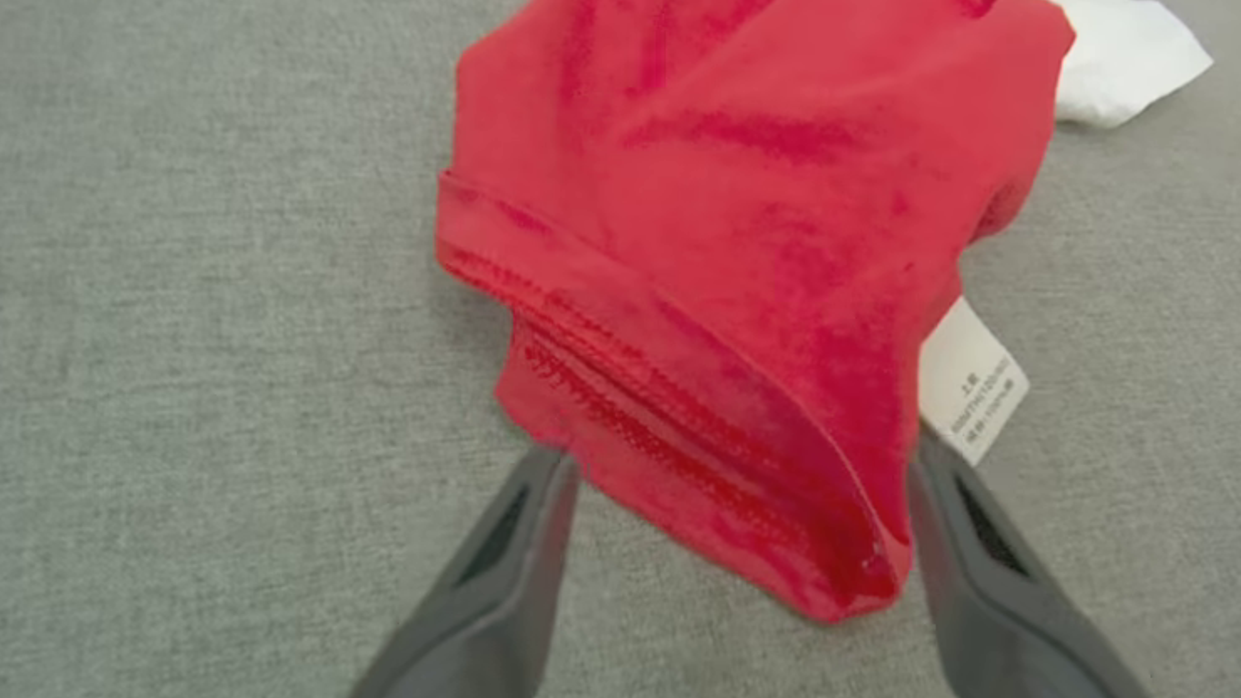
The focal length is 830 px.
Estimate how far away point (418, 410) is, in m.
0.14
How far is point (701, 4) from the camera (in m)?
0.20
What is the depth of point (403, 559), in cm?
12.9
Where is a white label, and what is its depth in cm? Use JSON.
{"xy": [970, 380], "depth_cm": 17.5}
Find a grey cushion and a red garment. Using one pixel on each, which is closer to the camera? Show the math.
Grey cushion: at (84, 442), depth ≈ 12.7 cm
Red garment: at (755, 119), depth ≈ 17.6 cm
Depths: 12.7 < 17.6
Closer: grey cushion
